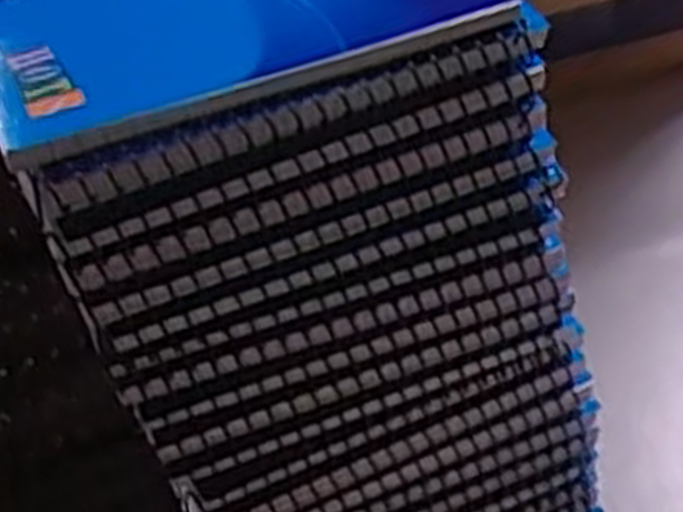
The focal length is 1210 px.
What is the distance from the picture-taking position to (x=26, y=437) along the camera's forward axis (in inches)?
53.69

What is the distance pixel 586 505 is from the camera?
42.9 cm

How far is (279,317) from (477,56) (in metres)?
0.086

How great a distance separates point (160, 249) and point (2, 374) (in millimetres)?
1111

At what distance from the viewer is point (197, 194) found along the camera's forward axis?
285mm

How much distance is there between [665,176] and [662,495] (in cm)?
20.1

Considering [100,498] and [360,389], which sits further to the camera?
[100,498]

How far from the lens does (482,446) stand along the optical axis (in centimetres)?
38.7

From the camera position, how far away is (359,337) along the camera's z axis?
13.26 inches

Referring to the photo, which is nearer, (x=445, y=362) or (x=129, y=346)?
(x=129, y=346)

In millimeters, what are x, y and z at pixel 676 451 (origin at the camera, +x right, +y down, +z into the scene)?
(136, 79, 490)

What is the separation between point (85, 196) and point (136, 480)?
1122 mm

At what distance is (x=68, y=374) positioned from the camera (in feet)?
4.463

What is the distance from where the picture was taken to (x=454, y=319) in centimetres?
34.9

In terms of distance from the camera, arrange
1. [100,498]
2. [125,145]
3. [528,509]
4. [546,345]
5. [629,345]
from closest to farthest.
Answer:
[125,145] < [546,345] < [528,509] < [629,345] < [100,498]

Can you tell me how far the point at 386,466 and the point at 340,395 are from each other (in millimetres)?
37

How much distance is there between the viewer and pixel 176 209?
0.285 metres

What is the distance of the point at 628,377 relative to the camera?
1.728ft

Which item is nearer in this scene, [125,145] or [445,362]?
[125,145]

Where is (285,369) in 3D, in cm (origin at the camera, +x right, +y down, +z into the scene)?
(-1.5, 3.1, 33.5)

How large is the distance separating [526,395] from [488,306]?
4.8 cm

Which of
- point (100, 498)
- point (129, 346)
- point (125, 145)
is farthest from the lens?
point (100, 498)

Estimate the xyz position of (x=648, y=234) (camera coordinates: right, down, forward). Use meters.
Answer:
(0.149, -0.010, 0.582)
